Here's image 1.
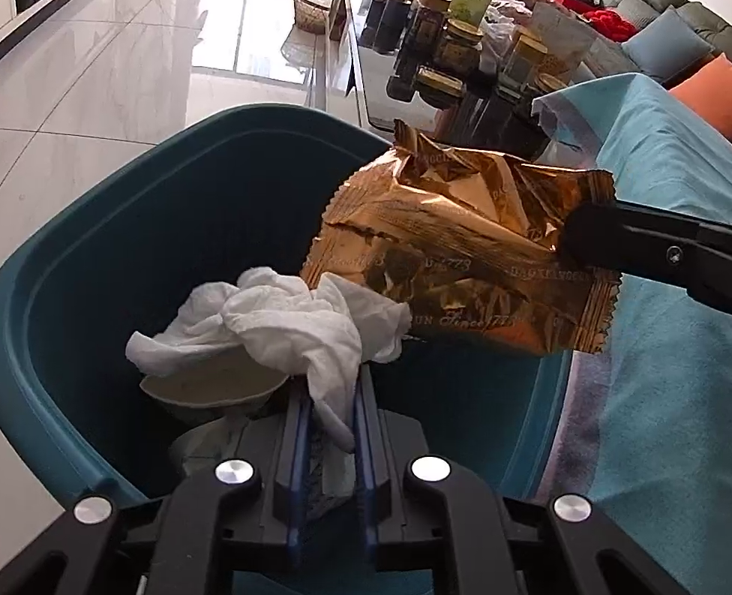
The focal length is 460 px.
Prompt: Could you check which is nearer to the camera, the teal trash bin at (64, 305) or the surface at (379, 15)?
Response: The teal trash bin at (64, 305), it seems.

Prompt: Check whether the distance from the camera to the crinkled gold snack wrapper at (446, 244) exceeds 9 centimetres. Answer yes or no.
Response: yes

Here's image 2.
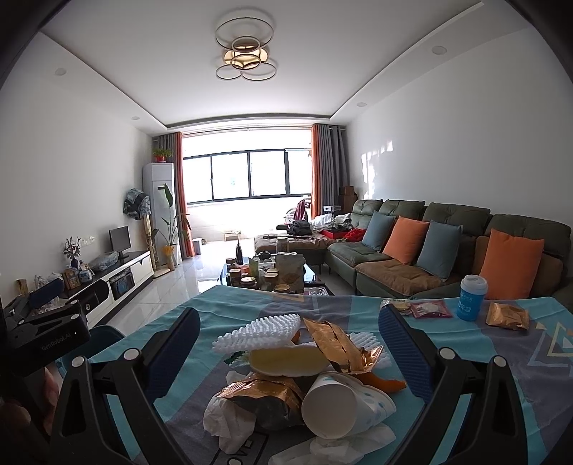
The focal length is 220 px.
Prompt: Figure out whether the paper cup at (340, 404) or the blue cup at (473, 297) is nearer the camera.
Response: It's the paper cup.

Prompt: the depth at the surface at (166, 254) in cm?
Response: 307.4 centimetres or so.

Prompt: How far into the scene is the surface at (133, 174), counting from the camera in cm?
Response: Roughly 264.5 centimetres.

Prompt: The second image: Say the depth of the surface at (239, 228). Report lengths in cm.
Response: Estimated at 504.9 centimetres.

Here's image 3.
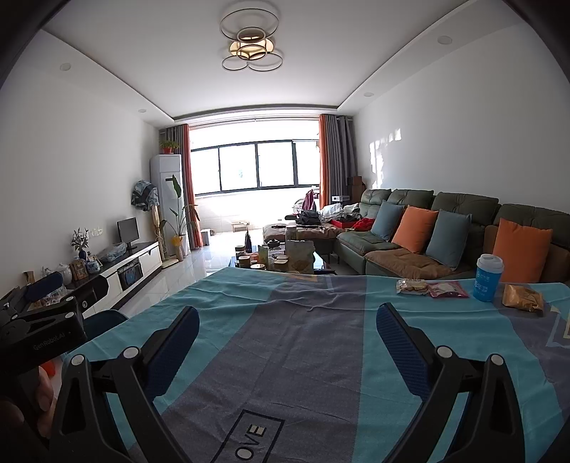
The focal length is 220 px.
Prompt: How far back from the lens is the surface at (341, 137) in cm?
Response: It's roughly 358.1 centimetres from the lens.

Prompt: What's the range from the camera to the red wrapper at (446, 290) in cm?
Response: Roughly 32.0 centimetres from the viewpoint.

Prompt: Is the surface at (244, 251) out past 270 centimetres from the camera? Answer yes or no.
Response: no

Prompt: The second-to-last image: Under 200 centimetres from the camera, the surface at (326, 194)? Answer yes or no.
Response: no

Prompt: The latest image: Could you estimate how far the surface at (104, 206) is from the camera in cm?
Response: The surface at (104, 206) sits about 183.7 centimetres away.

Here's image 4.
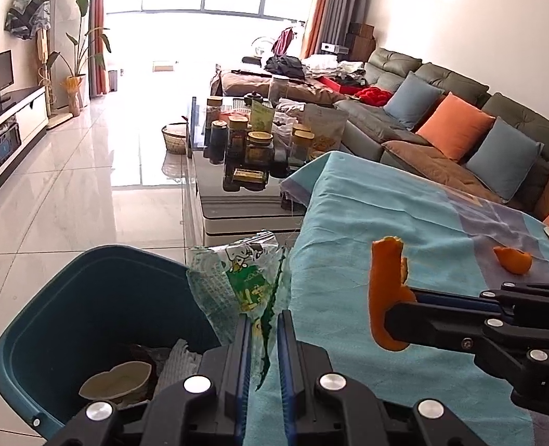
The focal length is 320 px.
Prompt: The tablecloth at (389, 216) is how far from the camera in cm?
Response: Approximately 33.5 centimetres.

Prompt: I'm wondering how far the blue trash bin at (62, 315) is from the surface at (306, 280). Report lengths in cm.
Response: Roughly 23.2 centimetres.

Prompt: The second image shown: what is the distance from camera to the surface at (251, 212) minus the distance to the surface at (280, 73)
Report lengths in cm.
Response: About 315.8 centimetres.

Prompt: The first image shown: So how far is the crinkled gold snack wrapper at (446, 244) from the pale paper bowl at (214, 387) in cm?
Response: It's about 8.2 centimetres.

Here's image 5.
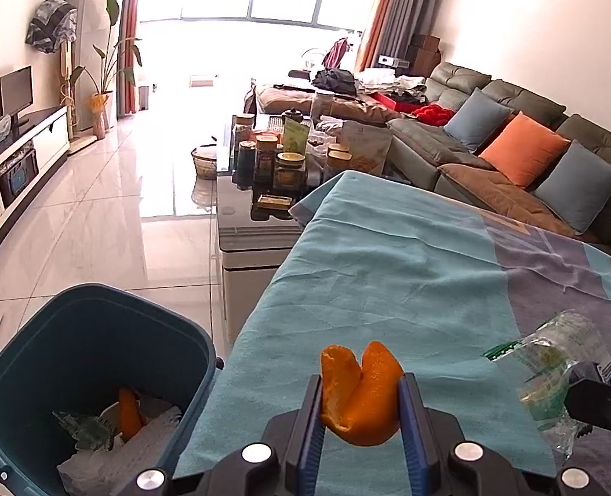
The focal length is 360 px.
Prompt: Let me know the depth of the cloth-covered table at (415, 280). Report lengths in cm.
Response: Looks like 27.4 centimetres.

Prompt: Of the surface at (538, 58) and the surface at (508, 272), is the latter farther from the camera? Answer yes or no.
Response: no

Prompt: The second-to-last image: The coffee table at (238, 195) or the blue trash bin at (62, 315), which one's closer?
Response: The blue trash bin is closer to the camera.

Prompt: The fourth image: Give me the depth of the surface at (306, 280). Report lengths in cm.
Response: Roughly 23.4 centimetres from the viewpoint.

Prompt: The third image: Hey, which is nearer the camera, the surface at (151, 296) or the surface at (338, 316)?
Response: The surface at (338, 316), I think.

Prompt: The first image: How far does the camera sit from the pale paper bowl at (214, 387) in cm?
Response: Maybe 13.7 centimetres.

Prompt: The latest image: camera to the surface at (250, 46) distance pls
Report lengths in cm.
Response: Somewhere near 428.3 centimetres.

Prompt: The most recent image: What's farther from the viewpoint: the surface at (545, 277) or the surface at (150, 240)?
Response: The surface at (150, 240) is the more distant one.

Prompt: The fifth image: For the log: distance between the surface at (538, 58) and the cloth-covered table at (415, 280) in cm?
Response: Roughly 266.0 centimetres in a straight line.

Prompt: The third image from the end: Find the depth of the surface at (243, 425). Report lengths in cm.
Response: 13.9 centimetres or so.

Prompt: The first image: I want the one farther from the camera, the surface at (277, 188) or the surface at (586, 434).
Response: The more distant is the surface at (277, 188).

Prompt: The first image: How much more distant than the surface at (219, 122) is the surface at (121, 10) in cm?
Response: By about 133.2 centimetres.

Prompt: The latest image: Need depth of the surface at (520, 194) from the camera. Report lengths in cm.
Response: Depth: 148.9 centimetres.

